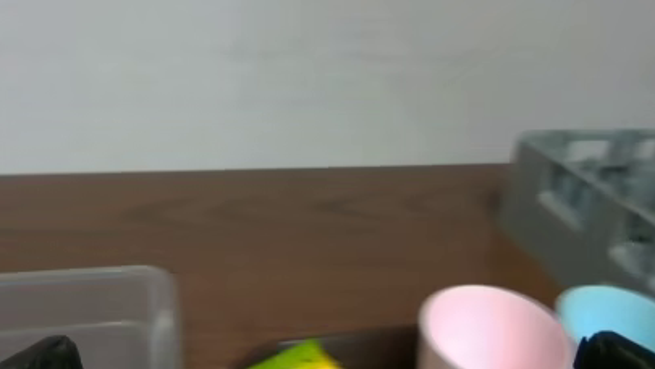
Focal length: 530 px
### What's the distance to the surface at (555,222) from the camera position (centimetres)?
46.9

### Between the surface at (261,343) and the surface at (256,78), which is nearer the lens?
surface at (261,343)

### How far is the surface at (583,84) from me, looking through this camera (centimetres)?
69.0

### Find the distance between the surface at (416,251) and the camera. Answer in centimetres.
50.0

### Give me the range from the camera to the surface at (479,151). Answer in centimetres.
70.1

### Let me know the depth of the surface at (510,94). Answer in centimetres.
67.3

